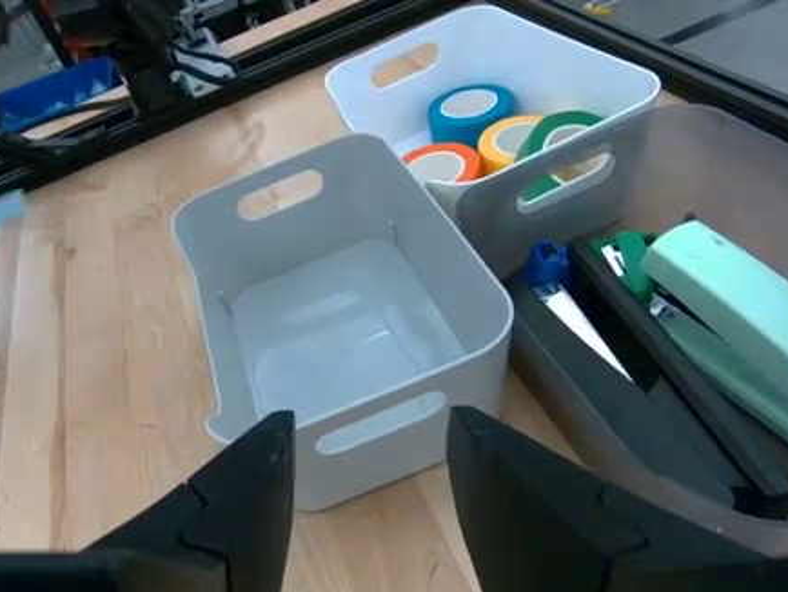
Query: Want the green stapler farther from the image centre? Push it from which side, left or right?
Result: left
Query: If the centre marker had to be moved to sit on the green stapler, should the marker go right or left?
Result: right
